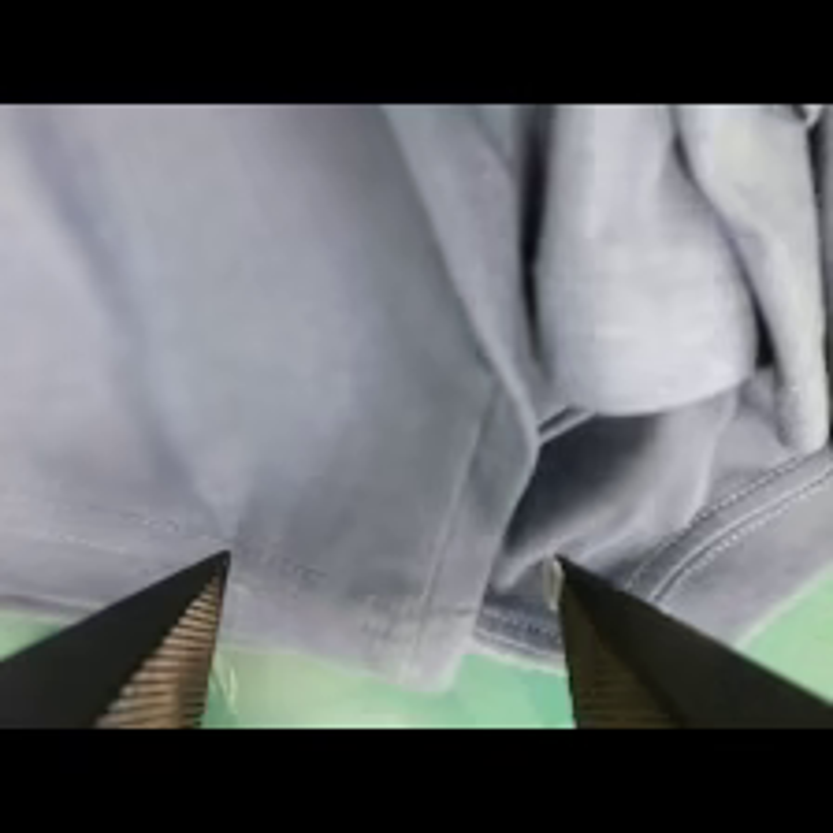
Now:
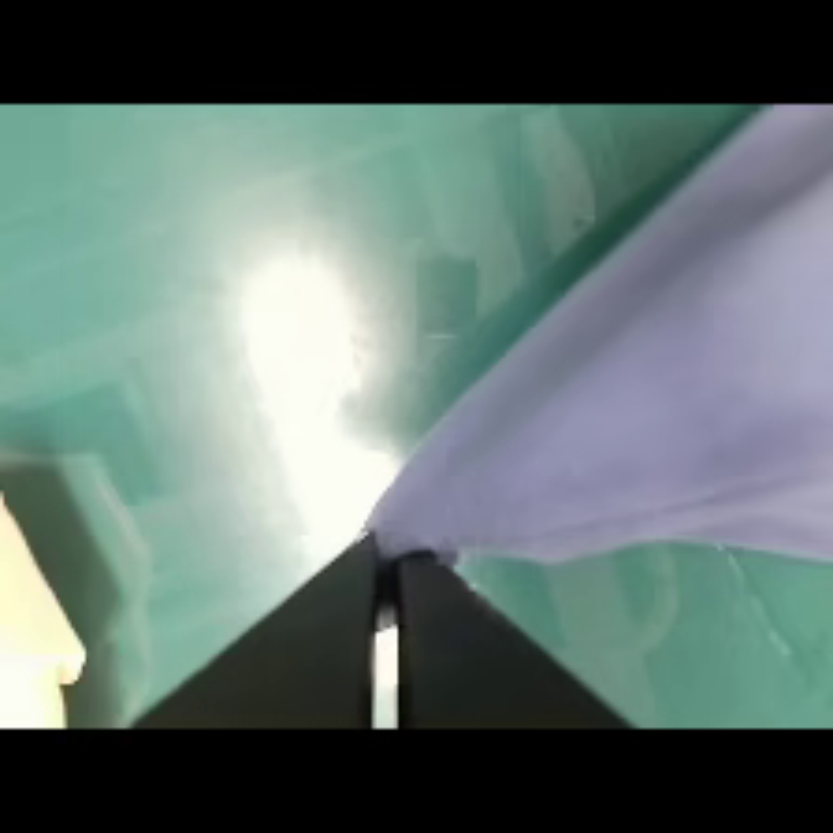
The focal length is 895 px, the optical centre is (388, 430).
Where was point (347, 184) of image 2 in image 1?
out of view
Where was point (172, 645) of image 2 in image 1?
out of view
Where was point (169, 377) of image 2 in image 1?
out of view
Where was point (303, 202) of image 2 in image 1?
out of view
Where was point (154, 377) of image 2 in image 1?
out of view
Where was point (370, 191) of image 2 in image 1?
out of view
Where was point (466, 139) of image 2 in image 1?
out of view
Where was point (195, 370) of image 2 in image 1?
out of view
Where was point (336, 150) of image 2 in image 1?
out of view
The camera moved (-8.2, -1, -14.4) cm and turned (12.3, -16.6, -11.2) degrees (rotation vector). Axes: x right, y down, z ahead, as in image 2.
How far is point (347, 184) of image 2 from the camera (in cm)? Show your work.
In image 1: out of view, so can't triangulate
Depth ~ 29.9 cm
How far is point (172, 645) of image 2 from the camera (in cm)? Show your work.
In image 1: out of view, so can't triangulate
Depth ~ 31.9 cm
